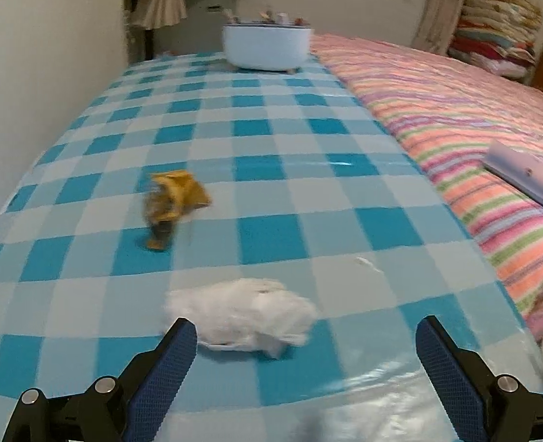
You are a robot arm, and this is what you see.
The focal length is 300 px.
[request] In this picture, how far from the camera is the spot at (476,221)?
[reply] 31.0 centimeters
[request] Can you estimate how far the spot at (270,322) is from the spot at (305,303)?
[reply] 2.4 centimeters
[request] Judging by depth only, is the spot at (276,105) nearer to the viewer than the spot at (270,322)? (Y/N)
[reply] N
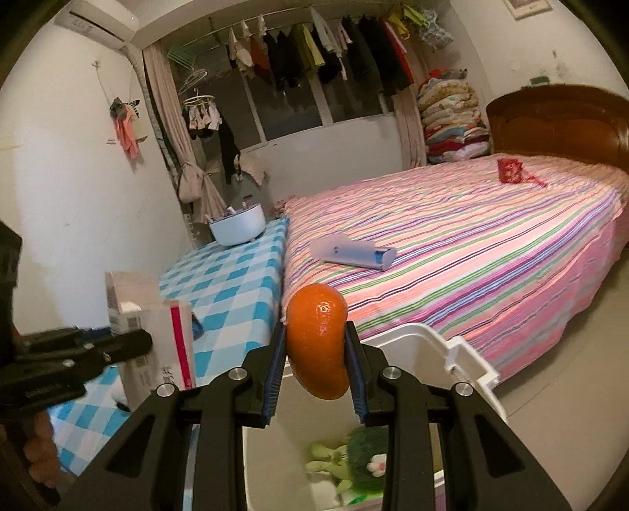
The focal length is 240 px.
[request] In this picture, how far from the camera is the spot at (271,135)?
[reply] 245.2 centimeters
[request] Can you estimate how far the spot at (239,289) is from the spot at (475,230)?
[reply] 50.9 centimeters
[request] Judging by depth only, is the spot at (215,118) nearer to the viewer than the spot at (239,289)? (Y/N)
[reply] N
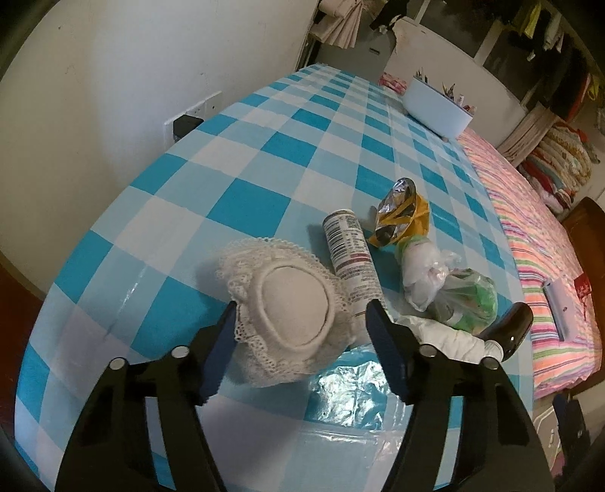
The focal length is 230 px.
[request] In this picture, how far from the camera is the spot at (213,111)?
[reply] 57.3 centimeters
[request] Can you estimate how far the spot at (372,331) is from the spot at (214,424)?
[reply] 10.2 centimeters
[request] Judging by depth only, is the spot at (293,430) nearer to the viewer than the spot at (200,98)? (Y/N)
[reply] Y
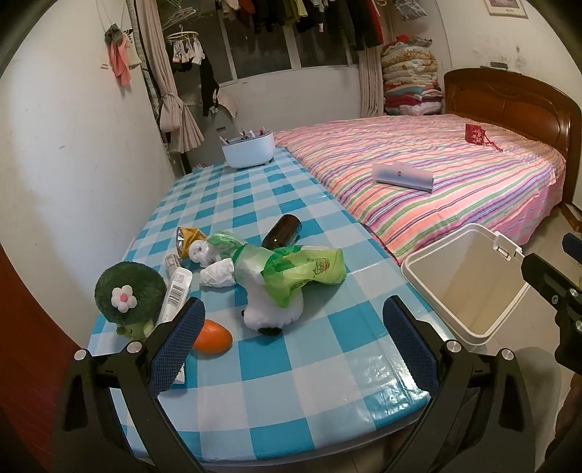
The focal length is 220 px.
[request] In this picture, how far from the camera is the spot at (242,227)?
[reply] 47.4 centimeters
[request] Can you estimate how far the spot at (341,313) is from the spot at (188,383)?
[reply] 20.5 centimeters
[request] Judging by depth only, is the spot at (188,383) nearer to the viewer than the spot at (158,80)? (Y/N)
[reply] Y
